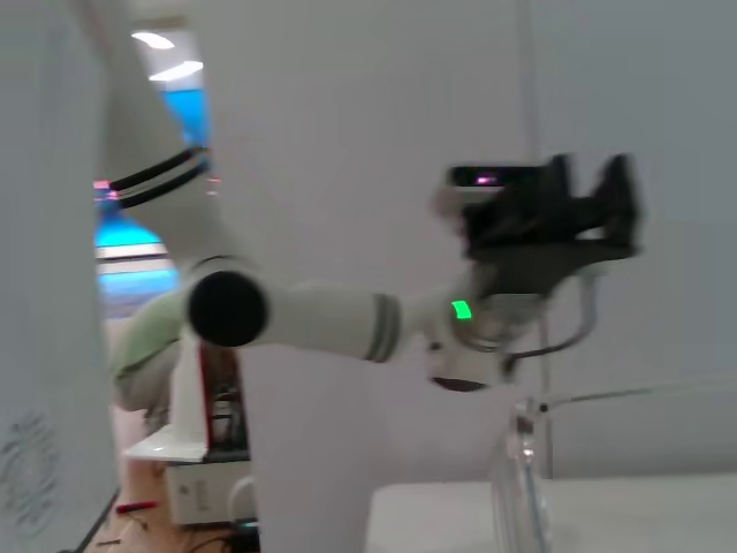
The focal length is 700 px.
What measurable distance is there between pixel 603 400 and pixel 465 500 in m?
0.208

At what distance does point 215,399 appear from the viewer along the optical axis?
2.409 meters

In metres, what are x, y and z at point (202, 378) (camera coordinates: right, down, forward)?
(-0.597, 0.339, 2.394)

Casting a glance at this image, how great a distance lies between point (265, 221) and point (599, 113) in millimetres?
408

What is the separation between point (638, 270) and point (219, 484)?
188.9 cm

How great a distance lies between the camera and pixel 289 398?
87.6 cm

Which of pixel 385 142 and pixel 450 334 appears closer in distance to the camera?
pixel 450 334

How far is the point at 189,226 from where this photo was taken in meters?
0.537

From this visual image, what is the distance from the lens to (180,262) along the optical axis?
1.797 ft

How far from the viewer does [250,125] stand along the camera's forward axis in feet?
2.712

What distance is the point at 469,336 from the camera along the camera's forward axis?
0.558 m

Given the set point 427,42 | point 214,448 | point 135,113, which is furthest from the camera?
point 214,448

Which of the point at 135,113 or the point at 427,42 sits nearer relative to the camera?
the point at 135,113

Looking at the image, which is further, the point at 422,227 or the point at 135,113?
the point at 422,227

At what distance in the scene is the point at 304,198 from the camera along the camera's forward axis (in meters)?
0.834

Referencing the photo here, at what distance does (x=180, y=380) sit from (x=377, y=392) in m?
1.671

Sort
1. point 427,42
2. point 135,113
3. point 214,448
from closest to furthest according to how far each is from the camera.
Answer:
point 135,113, point 427,42, point 214,448

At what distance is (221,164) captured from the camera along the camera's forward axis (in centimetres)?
83.3

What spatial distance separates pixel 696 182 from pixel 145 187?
609 millimetres

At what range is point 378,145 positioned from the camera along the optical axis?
821mm

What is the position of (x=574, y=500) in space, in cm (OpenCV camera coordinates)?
(22.0, 24.7, 78.5)

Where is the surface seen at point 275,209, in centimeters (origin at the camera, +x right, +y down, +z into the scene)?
(-12.1, -8.5, 83.7)

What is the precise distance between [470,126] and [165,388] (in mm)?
1881
